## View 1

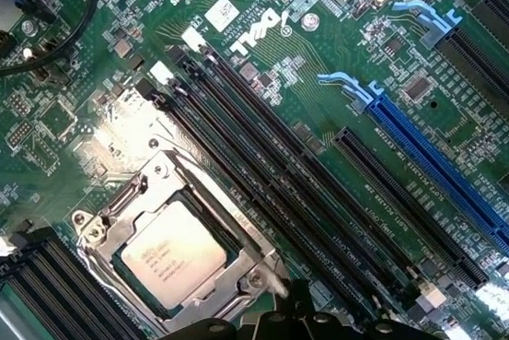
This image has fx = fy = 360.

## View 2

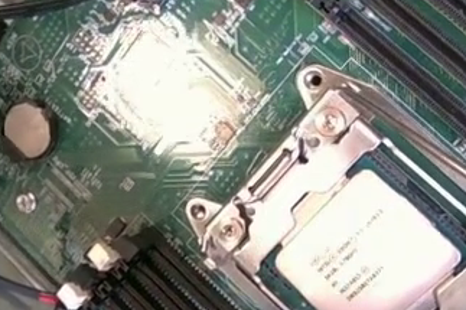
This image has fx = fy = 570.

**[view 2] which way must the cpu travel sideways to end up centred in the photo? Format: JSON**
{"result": "left"}

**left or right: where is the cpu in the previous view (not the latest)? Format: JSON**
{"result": "left"}

